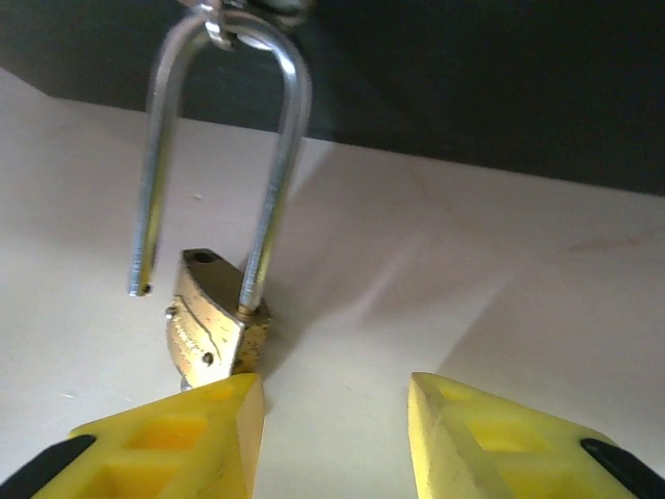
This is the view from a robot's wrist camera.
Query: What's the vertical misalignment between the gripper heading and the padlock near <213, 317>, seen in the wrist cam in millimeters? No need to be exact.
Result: 19 mm up
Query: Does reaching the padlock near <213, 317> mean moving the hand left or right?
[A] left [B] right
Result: A
